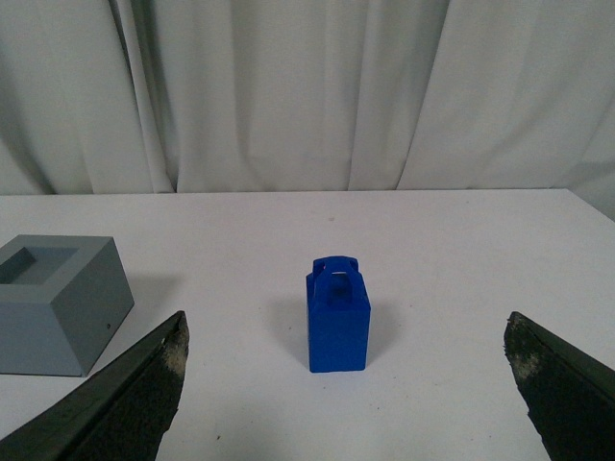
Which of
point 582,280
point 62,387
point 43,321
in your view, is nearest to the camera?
point 43,321

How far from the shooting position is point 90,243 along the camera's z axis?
0.34 metres

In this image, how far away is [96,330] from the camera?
32.4 centimetres

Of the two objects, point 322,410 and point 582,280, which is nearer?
point 322,410

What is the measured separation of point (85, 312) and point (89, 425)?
28.8cm

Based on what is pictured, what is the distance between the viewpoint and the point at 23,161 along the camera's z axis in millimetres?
589

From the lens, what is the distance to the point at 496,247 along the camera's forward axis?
47.6 cm

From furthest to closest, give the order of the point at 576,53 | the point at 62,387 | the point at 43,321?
1. the point at 576,53
2. the point at 62,387
3. the point at 43,321

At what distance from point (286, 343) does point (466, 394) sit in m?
0.15

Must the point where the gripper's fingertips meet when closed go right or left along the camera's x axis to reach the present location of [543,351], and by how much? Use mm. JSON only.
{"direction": "right", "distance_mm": 44}

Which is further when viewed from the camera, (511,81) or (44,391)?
(511,81)

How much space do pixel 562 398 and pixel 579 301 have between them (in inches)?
15.12

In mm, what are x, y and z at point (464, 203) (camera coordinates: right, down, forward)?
(241, -49, 586)

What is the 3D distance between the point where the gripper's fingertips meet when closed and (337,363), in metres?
0.23

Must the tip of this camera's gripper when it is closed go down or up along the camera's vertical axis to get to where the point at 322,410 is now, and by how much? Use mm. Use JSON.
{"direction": "down", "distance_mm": 108}

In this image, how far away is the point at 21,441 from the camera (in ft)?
0.19

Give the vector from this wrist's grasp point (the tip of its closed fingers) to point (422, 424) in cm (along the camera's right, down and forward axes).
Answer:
(7.5, 11.4, 17.3)

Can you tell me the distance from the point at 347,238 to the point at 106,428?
44.0cm

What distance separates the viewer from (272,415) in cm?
28.2

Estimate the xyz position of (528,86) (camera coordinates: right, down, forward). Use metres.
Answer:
(0.292, -0.196, 0.501)

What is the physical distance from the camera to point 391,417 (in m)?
0.28

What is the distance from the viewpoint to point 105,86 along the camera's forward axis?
50.7 cm

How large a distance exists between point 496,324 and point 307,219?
0.28 meters

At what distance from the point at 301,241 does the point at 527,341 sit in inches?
16.07

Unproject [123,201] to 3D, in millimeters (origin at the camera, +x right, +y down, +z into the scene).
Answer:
(-292, -54, 603)

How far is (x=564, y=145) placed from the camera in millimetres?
556

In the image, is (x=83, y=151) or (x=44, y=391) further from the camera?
(x=83, y=151)
